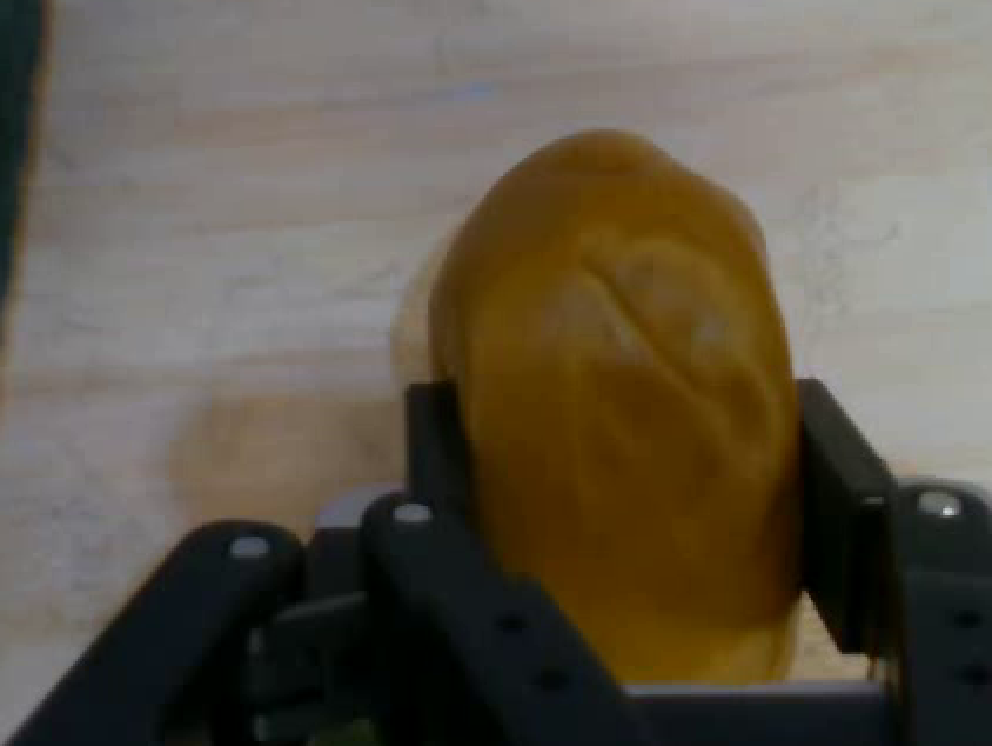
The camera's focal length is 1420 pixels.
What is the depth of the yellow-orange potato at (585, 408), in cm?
16.4
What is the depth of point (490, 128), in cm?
27.9
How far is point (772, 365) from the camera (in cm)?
16.5
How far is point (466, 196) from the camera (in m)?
0.276
